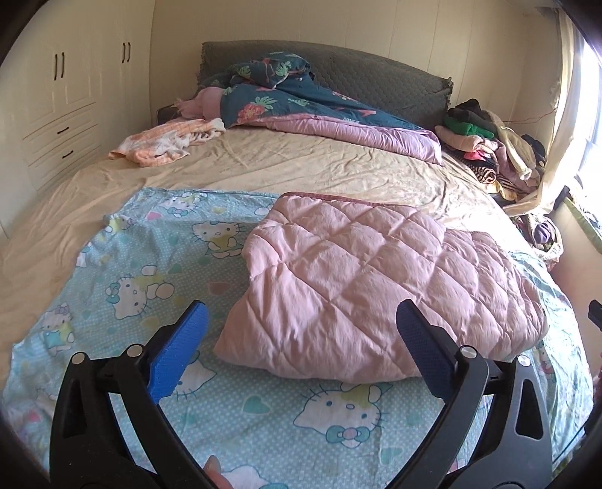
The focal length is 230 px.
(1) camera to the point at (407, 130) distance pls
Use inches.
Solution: It's about 41.9in away.
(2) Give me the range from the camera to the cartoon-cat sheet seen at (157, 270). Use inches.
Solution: 13.1in, roughly.
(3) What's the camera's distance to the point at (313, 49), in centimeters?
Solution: Roughly 138.2cm.
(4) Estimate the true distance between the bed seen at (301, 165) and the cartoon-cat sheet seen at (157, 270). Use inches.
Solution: The distance is about 21.8in.
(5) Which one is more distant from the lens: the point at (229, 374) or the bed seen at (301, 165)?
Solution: I'd go with the bed seen at (301, 165).
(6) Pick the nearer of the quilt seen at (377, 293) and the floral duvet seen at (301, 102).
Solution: That's the quilt.
